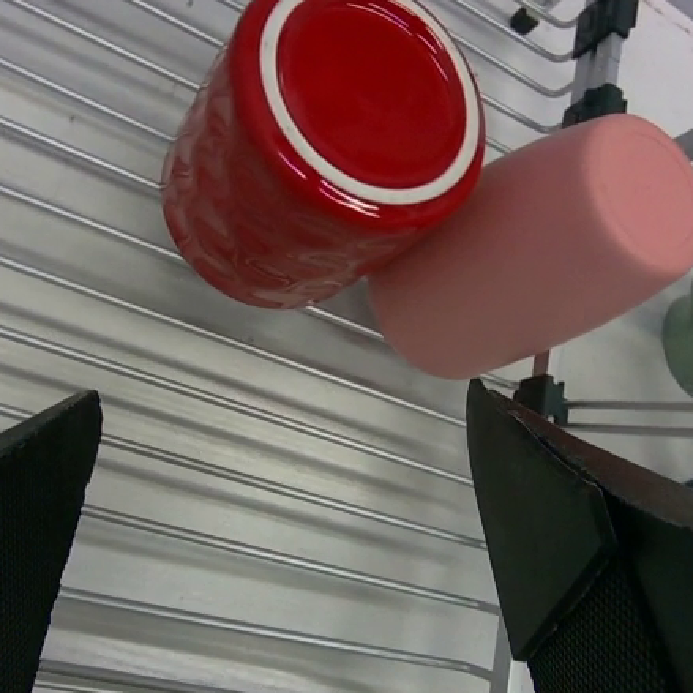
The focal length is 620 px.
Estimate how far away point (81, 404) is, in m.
0.15
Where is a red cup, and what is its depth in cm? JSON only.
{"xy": [324, 134], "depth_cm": 16.0}
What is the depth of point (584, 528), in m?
0.08
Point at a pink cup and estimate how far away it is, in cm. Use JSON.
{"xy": [535, 245], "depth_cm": 18.4}
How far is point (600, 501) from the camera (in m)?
0.08
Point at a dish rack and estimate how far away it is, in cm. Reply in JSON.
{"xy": [38, 269], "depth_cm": 25.0}
